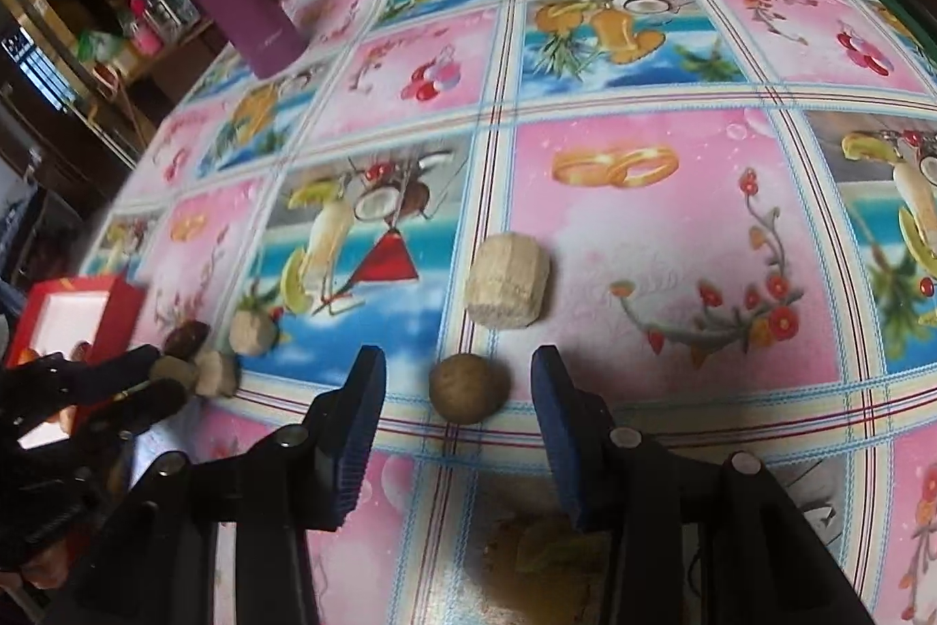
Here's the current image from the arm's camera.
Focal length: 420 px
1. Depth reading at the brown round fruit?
approx. 125 mm
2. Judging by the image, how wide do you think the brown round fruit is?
approx. 27 mm
